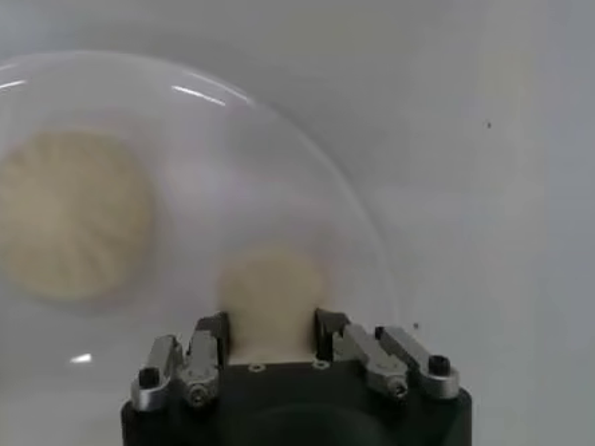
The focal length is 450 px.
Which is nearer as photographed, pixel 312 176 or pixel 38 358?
pixel 38 358

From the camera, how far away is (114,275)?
0.224 m

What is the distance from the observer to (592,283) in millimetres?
347

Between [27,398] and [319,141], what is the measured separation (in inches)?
8.38

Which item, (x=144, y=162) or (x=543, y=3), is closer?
(x=144, y=162)

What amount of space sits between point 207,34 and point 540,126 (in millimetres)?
244

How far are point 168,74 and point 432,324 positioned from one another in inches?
8.76

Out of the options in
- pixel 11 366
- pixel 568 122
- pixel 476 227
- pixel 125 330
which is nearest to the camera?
pixel 11 366

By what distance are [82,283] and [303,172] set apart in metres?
0.136

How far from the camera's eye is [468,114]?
1.033 ft

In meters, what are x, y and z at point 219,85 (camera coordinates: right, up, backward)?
(-0.044, 0.077, -0.245)

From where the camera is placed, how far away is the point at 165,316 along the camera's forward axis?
25.5 centimetres

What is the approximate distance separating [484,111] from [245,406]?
0.268m

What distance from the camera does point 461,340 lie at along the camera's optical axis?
0.303 meters

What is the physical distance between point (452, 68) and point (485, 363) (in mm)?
199

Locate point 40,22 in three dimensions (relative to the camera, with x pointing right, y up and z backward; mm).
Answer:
(-137, 108, -223)

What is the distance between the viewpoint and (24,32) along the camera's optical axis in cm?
22.0

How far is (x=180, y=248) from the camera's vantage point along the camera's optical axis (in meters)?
0.239

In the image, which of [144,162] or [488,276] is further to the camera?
[488,276]

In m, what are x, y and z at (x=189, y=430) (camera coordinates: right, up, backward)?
(-0.032, -0.062, -0.129)

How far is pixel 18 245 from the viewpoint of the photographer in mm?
208

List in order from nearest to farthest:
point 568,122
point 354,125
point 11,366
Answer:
point 11,366
point 354,125
point 568,122

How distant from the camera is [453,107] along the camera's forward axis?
311 mm
